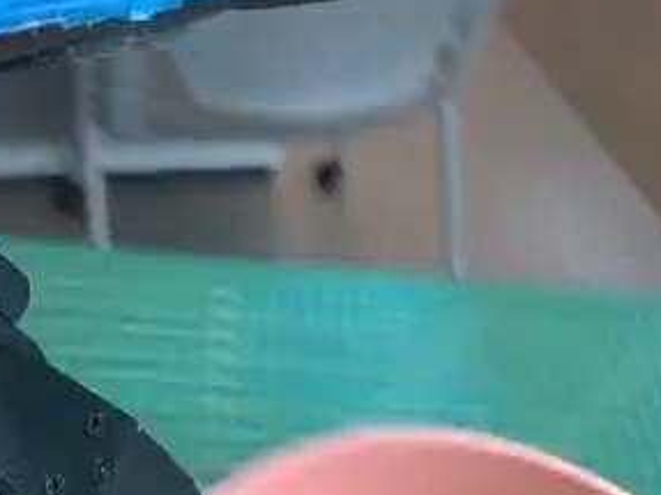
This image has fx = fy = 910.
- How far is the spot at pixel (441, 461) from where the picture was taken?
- 0.309 m
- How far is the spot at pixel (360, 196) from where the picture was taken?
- 1.725 m
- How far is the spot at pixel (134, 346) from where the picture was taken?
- 0.442 m
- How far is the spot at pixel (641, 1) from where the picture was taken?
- 2.691 m
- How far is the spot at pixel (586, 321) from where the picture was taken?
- 0.511 m
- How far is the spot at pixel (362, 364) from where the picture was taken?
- 0.459 m
